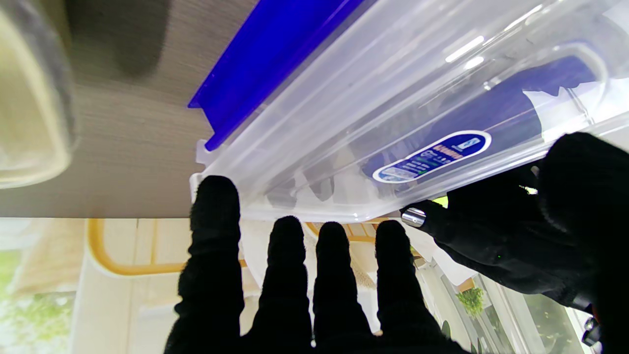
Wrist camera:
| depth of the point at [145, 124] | 17 cm |
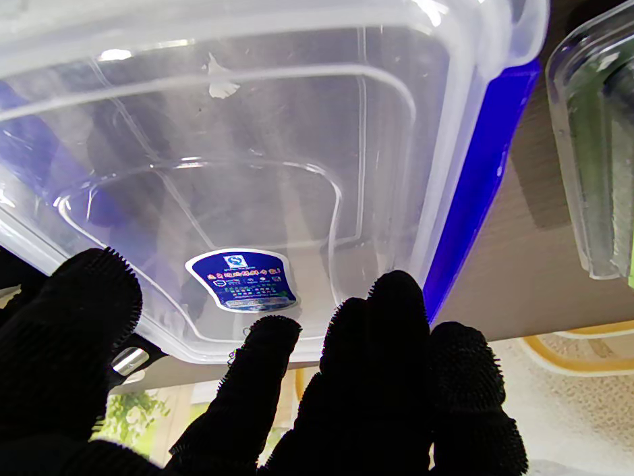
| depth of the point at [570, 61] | 12 cm |
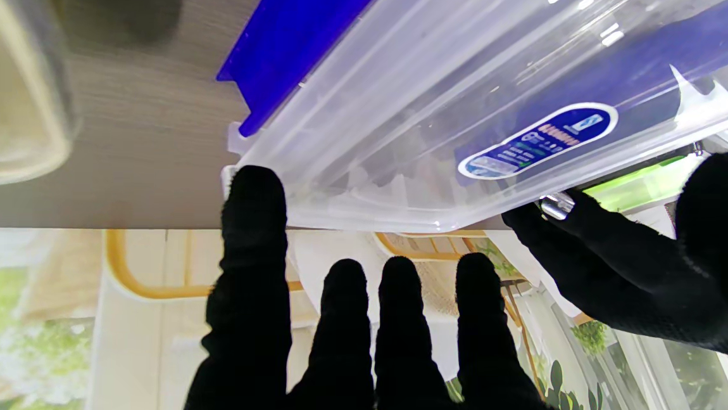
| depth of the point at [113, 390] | 29 cm |
